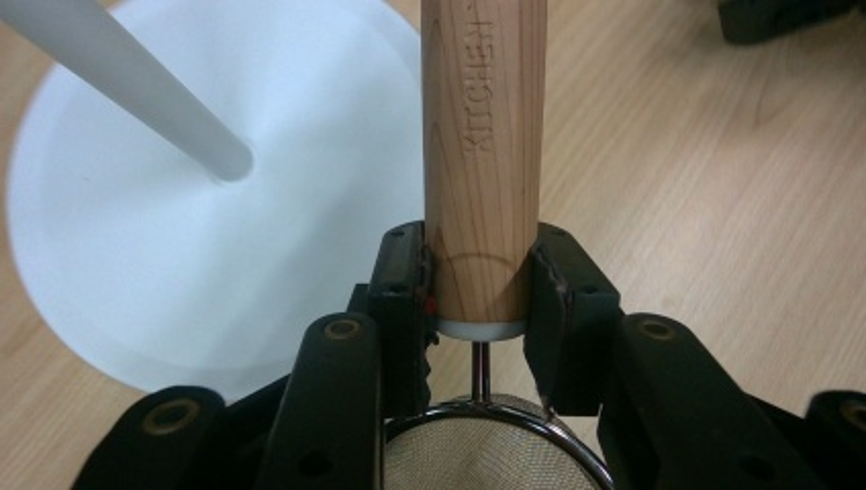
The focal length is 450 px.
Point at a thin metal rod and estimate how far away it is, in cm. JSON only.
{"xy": [478, 346], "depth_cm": 9.8}
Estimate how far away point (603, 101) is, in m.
0.213
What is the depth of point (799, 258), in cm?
19.6
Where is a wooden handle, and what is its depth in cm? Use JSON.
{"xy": [483, 35], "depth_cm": 8.1}
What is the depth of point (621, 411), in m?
0.071
